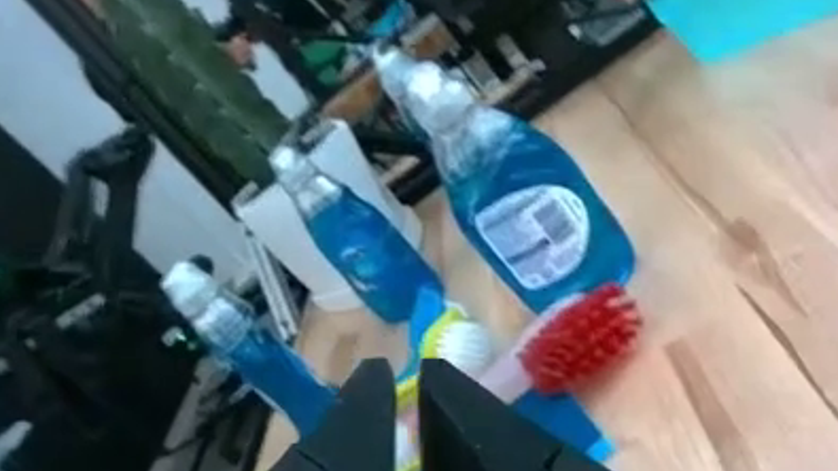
Q1. Which way must you shift to be aligned with the supplies at (516,219): left or right?
A) right
B) left
A1. A)

Q2. Along the gripper's pointing direction, would the supplies at (516,219) lie beyond a 40 centimetres advance?
A) No
B) Yes
A2. A)

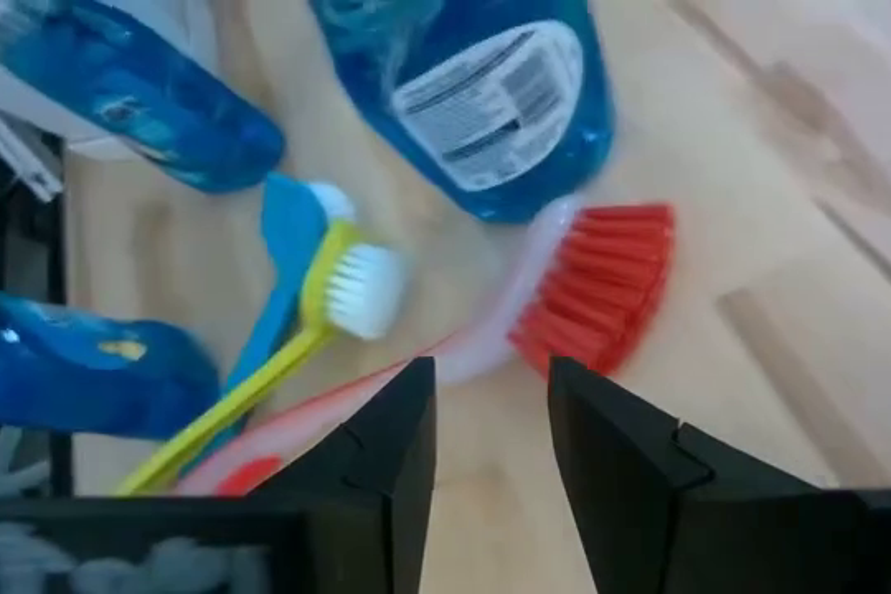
Q3. Which way must you shift to be aligned with the pink brush at (594,297): left or right?
A) right
B) left
A3. A)

Q4. Along the gripper's pointing direction, would the pink brush at (594,297) lie beyond a 9 centimetres advance?
A) No
B) Yes
A4. A)

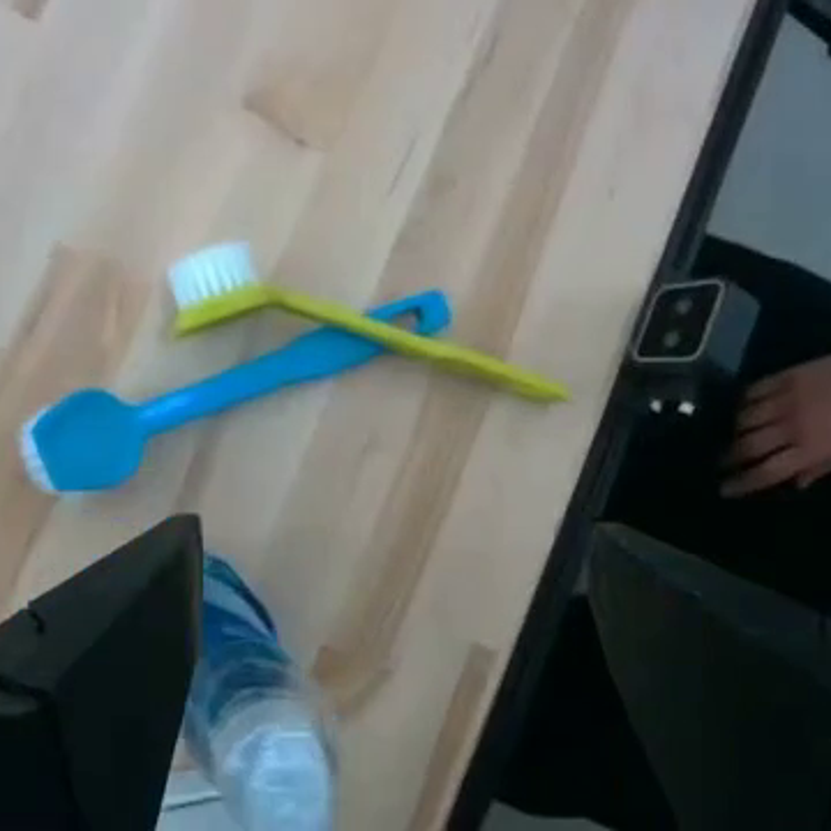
Q5. Which way must you shift to be aligned with the bottle at (252,702): left or right?
A) left
B) right
A5. A)

Q6. Along the gripper's pointing direction, would the bottle at (252,702) lie beyond a 4 centimetres advance?
A) Yes
B) No
A6. A)

